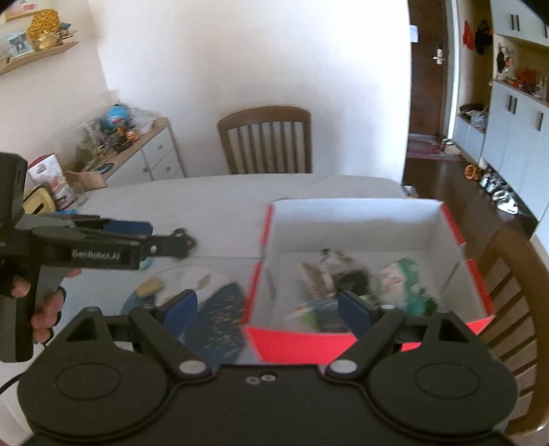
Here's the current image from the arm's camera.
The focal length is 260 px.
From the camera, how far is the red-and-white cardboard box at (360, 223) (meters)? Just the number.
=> 0.397
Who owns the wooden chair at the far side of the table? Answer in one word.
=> Unknown
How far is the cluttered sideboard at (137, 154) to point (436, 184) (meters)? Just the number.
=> 2.221
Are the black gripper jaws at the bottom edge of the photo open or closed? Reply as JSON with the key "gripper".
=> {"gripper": "open"}
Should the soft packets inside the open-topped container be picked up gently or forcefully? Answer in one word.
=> Gently
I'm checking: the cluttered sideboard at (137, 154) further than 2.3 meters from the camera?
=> Nope
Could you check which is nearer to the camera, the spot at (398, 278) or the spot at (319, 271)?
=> spot at (398, 278)
